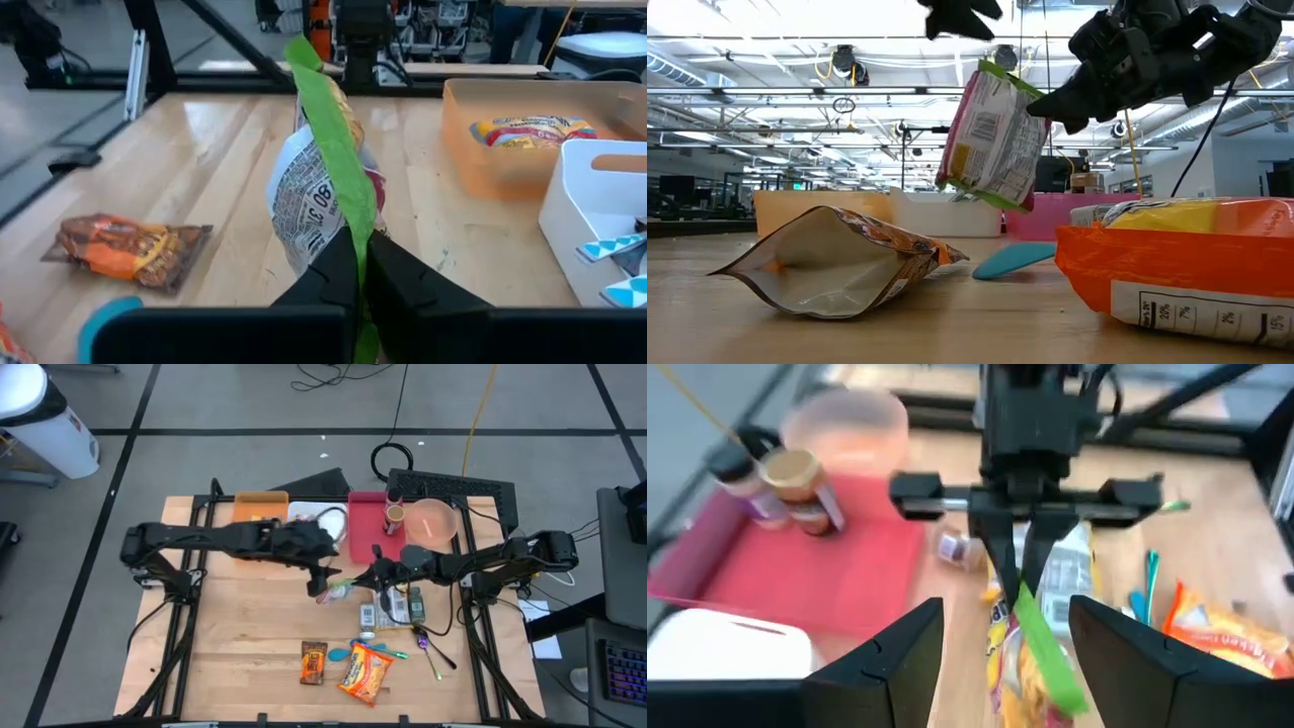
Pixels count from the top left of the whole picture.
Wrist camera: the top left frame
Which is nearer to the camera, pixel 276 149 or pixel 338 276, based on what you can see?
pixel 338 276

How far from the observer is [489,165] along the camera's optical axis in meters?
0.327

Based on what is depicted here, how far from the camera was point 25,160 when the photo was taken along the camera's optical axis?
6.389 ft

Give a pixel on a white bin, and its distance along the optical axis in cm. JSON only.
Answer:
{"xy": [596, 204], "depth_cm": 31.8}

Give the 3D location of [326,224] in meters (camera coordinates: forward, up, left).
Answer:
(0.105, -0.013, 0.000)

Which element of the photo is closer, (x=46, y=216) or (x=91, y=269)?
(x=91, y=269)

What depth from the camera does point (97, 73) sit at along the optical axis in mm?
642

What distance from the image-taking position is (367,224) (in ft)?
0.301

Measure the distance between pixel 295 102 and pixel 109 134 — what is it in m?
0.289

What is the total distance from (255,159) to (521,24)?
2.382m

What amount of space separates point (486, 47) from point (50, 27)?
2600 millimetres

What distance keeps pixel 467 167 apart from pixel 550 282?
135mm

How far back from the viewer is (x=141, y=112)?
1.772 feet

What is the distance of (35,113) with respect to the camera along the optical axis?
8.178ft

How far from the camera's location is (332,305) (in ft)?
0.193

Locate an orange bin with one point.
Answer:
(515, 142)

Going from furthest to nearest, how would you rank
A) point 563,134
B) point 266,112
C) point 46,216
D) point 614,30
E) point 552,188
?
point 614,30 > point 266,112 > point 563,134 > point 46,216 > point 552,188

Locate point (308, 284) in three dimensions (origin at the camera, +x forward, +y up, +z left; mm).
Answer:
(66, -21, 3)

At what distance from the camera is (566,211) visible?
0.268 m
